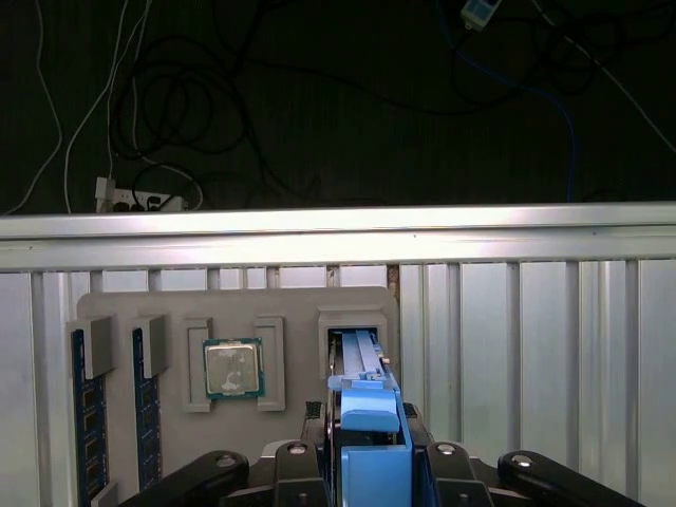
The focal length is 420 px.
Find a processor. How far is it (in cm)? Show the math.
Pixel: (233, 369)
Edges: (231, 339), (234, 397)
Size in the image = sqrt((234 - 231)^2 + (397 - 339)^2) = 58 px
Physical size: about 3.7 cm
Depth = focal length * physical size / size in the image = 420 * 3.7 / 58 = 26.8 cm
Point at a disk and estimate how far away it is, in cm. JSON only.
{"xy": [368, 462], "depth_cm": 11.3}
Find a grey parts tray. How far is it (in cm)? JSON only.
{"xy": [285, 307], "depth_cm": 27.0}
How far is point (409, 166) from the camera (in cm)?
109.5
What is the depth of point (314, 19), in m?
1.079
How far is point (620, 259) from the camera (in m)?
0.276
